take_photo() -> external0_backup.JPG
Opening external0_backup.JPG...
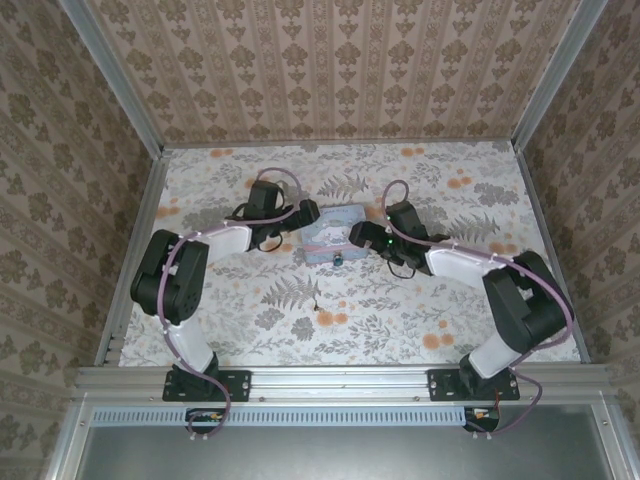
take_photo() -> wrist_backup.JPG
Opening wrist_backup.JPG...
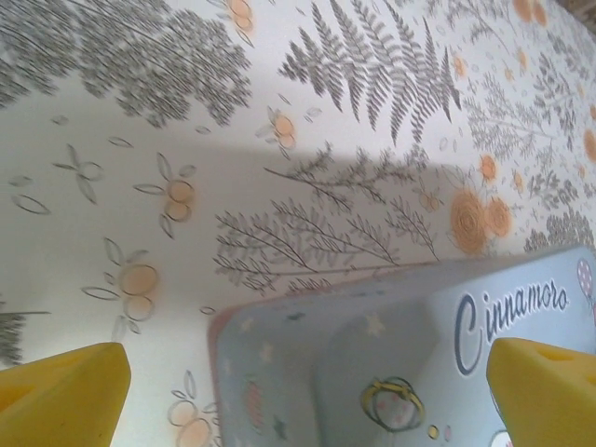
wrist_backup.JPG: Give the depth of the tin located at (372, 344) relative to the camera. About 8.7 cm
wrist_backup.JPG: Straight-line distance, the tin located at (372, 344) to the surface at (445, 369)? About 2.9 cm
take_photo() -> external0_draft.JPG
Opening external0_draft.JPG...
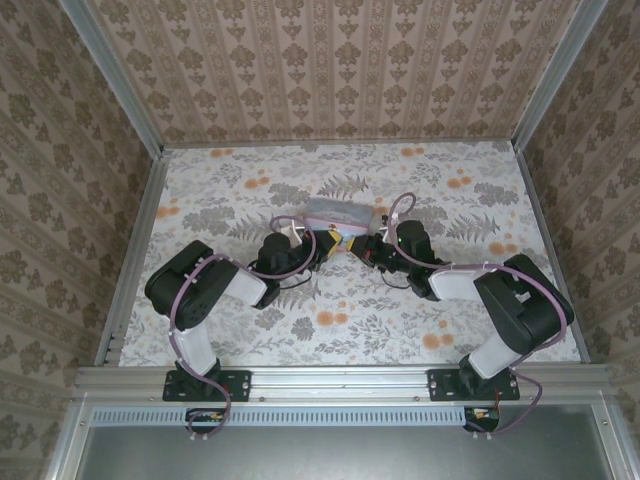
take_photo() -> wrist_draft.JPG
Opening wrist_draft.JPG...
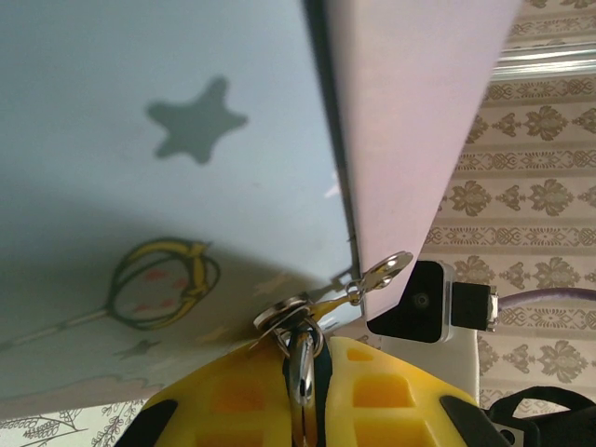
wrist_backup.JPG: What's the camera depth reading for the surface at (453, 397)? About 10.1 cm
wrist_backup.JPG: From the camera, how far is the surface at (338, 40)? About 20.7 cm
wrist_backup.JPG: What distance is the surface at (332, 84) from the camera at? About 19.9 cm
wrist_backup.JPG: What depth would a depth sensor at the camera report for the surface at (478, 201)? About 26.2 cm
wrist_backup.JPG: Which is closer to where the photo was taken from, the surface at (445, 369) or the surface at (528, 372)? The surface at (528, 372)
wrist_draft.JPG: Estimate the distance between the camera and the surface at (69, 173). About 3.3 cm
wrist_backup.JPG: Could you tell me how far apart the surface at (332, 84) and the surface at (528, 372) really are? About 16.6 cm
